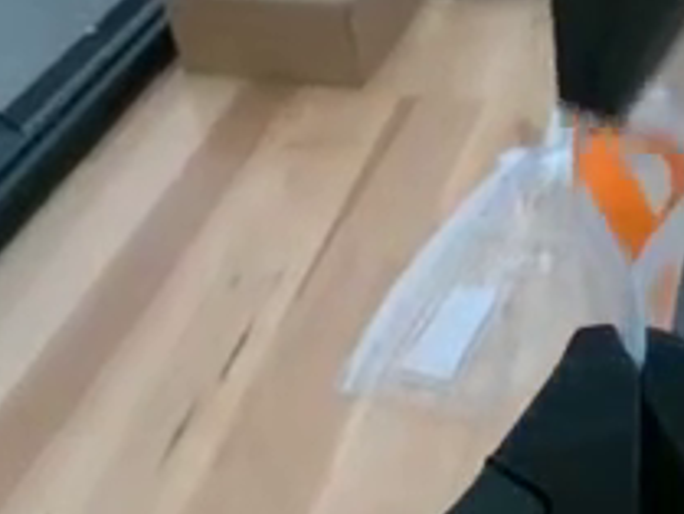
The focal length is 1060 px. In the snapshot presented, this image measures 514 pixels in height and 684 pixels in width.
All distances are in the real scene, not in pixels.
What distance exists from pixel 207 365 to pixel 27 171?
0.153 metres

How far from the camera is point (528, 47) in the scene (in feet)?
1.867

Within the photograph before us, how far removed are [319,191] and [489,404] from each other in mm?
155

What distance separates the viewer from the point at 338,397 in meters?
0.398

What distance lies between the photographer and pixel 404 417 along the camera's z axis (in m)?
0.384

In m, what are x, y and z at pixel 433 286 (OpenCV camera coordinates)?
(0.039, 0.012, 0.434)

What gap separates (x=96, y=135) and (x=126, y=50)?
0.060m

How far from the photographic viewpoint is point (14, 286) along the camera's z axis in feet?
1.568

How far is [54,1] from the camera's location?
8.233ft

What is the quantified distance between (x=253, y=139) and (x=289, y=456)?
0.668 ft

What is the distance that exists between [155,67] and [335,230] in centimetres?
18.2

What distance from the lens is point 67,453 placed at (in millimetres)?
400

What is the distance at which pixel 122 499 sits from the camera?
38.0 centimetres

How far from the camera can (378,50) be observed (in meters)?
0.570

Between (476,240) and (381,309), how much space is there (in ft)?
0.180

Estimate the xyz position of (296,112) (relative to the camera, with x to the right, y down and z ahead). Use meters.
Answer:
(-0.021, -0.074, 0.551)

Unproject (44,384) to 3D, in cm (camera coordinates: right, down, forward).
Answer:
(-10.9, 4.7, 42.9)

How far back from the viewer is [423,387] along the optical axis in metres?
0.393
